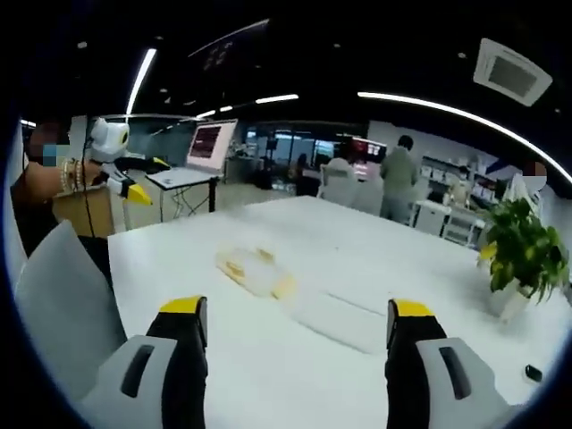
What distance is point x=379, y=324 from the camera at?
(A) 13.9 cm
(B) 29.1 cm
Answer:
(B)
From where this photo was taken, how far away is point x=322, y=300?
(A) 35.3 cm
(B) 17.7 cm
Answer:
(A)
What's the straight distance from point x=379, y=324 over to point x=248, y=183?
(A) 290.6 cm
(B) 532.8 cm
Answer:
(B)
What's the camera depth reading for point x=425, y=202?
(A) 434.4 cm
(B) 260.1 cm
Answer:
(B)
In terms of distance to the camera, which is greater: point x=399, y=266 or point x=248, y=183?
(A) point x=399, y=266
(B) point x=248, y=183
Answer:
(B)
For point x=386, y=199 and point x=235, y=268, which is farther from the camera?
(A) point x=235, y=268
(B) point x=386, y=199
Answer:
(B)
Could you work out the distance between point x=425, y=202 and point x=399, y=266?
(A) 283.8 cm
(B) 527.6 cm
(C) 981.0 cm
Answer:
(A)
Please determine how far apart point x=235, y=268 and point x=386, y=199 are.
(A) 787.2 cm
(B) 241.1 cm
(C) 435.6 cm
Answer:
(B)
